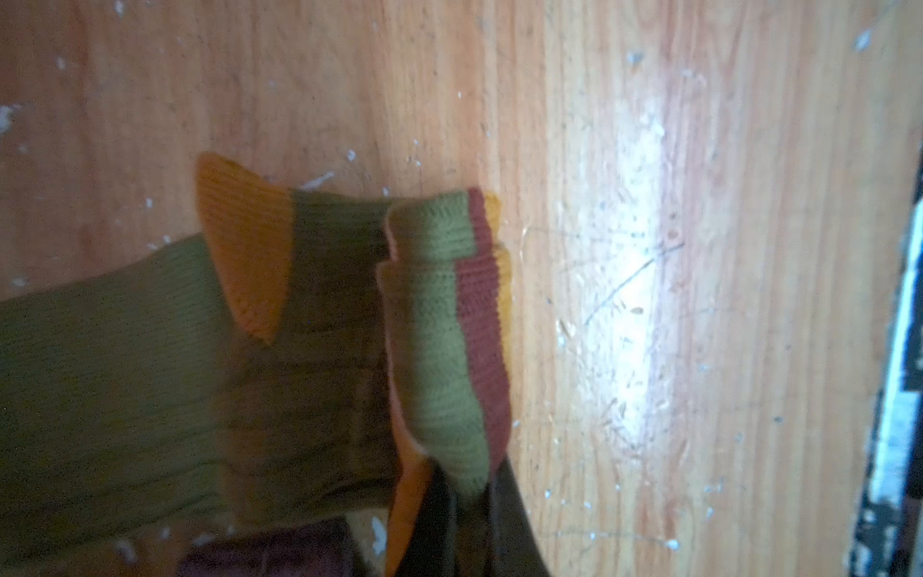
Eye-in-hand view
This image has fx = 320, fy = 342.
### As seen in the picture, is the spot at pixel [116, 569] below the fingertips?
Yes

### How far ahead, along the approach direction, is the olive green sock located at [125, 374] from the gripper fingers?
Around 28 mm

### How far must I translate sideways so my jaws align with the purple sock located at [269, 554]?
Left by 69 mm

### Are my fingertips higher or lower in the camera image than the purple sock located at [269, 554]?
Higher

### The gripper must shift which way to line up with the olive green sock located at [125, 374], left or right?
Left

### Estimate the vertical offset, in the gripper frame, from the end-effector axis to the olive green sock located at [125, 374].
Up by 8 mm

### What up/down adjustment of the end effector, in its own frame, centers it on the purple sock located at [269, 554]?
Down by 44 mm

